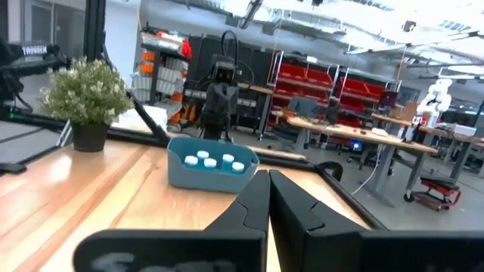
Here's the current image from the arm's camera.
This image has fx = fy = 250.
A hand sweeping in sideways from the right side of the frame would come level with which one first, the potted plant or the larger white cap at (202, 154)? the larger white cap
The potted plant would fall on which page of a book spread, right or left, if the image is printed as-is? left
